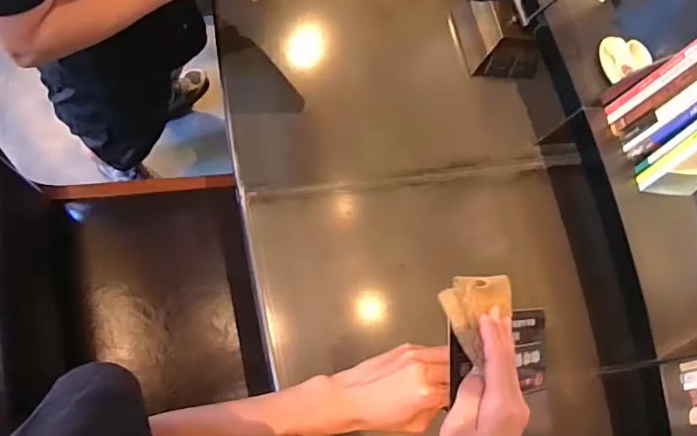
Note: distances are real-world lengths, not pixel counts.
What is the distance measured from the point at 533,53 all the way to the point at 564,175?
0.781 ft

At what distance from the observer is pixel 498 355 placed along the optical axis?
1.418 ft

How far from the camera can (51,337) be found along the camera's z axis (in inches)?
26.16

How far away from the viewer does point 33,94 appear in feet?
5.356

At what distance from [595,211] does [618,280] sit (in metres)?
0.135

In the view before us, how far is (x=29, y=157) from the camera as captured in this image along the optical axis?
1.434 meters

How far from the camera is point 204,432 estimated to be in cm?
42.2

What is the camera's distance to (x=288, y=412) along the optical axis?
0.463 m

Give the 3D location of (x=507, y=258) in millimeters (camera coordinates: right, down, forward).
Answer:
(297, 80, 976)

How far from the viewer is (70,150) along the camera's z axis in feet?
5.163

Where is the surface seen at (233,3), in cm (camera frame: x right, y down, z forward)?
(-18.9, -34.9, 81.6)

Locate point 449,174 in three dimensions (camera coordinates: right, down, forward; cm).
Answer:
(15.7, -6.6, 82.2)

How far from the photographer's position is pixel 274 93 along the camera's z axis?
0.771m

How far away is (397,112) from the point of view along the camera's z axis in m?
0.910
